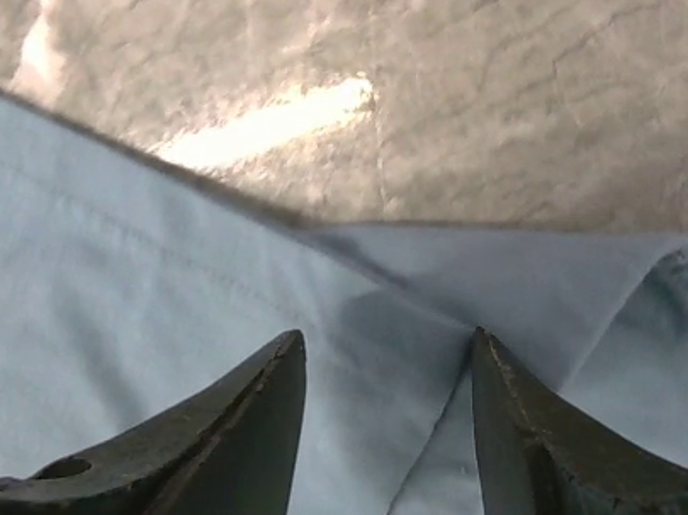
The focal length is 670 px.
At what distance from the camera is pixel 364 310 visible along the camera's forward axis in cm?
17.0

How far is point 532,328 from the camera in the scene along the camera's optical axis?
148mm

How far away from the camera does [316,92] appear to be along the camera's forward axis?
16.7 cm

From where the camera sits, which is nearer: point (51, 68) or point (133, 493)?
point (133, 493)

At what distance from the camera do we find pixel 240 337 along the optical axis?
0.181 meters

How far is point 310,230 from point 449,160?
4.1cm

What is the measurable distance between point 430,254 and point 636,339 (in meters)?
0.054

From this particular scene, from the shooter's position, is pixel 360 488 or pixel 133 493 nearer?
pixel 133 493

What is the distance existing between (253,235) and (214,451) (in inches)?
3.74

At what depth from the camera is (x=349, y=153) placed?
16.9cm

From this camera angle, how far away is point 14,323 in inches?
7.86

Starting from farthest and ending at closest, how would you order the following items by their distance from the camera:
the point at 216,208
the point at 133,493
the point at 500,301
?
the point at 216,208 > the point at 500,301 > the point at 133,493

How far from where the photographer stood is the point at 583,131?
151 millimetres

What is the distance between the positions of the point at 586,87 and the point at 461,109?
0.096ft

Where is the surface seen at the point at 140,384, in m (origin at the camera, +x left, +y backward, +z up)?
(0.056, -0.189, -0.035)

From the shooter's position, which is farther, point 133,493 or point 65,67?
point 65,67

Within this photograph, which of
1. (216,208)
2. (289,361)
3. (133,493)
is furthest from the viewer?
(216,208)

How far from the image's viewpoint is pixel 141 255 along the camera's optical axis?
0.607 feet

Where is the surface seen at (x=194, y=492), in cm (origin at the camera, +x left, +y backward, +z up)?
(1.7, -7.8, -2.7)

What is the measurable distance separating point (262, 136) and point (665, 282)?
105 mm

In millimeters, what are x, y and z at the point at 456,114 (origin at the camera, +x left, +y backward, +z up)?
(-27, -159, 34)

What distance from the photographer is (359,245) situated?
17.1 cm
